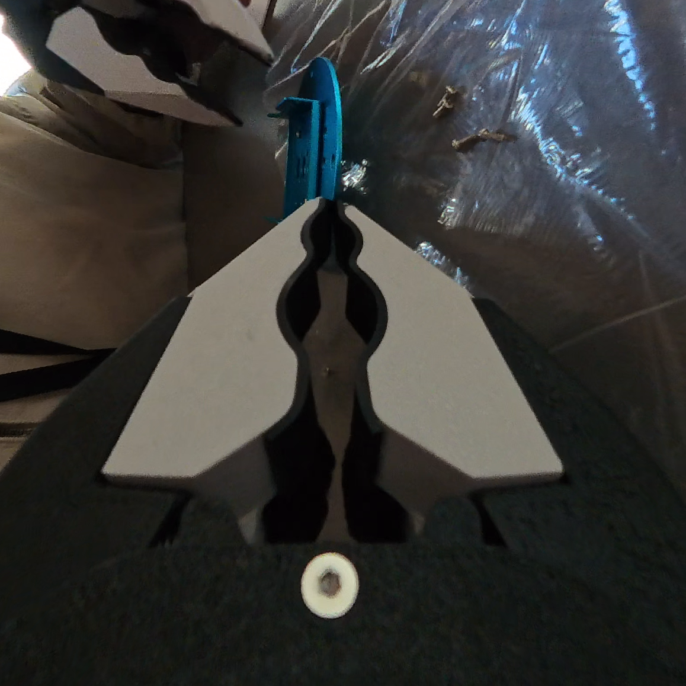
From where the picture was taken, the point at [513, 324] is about 0.090 metres away.
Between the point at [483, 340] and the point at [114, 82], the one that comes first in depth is the point at [483, 340].
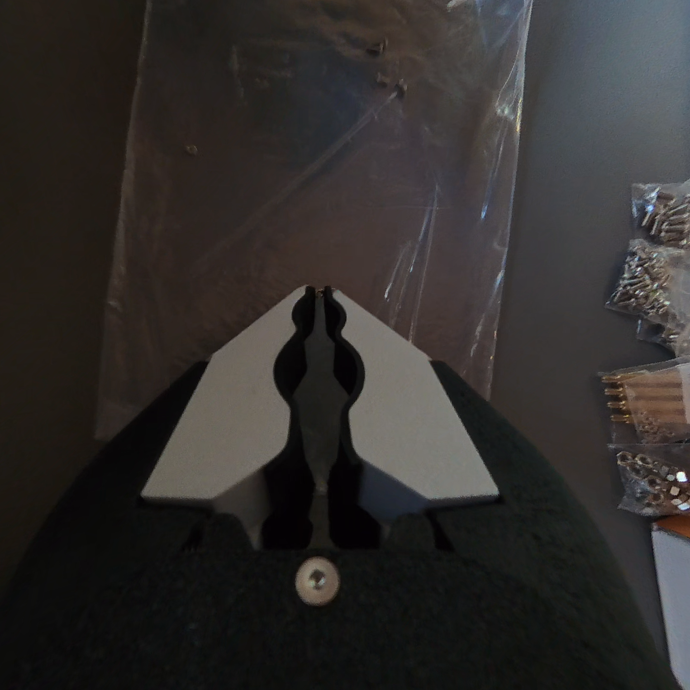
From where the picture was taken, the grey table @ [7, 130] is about 0.138 metres away.
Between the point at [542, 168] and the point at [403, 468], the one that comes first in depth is the point at [403, 468].
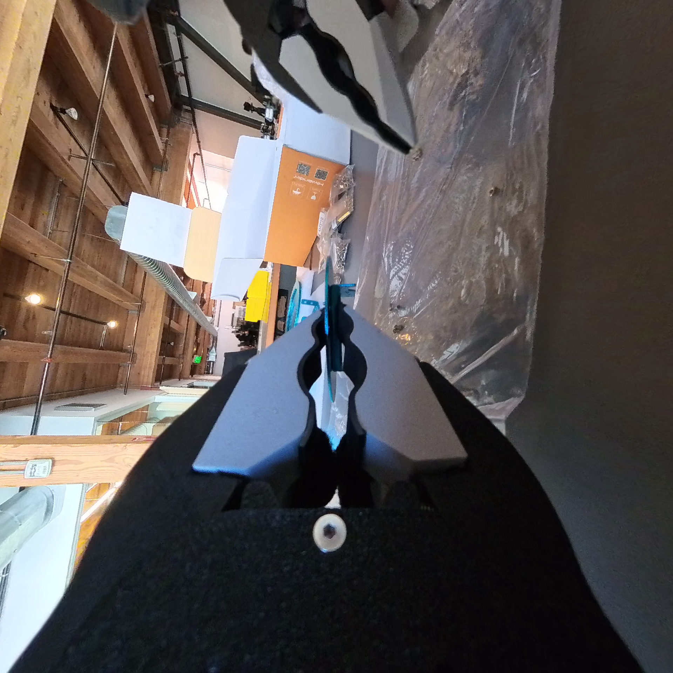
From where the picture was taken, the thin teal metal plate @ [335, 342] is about 0.132 metres away.
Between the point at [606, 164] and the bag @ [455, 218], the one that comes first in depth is the point at [606, 164].
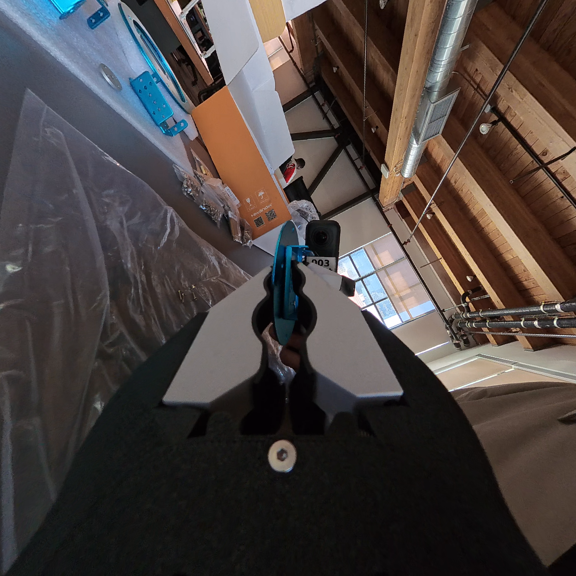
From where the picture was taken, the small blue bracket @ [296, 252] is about 0.144 metres away.
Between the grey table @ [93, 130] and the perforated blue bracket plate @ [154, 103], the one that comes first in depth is the grey table.
